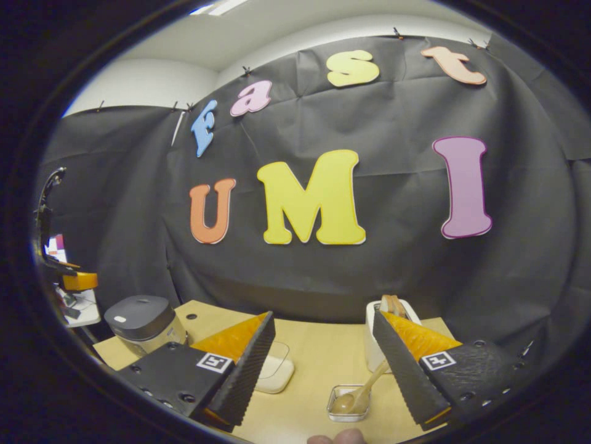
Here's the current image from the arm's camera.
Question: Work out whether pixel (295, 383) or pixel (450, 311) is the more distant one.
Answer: pixel (450, 311)

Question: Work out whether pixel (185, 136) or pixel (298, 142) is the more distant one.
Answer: pixel (185, 136)

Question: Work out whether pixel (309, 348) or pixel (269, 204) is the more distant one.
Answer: pixel (269, 204)

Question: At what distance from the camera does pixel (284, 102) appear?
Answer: 71.1 centimetres

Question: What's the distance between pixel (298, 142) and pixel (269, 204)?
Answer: 26.5 centimetres

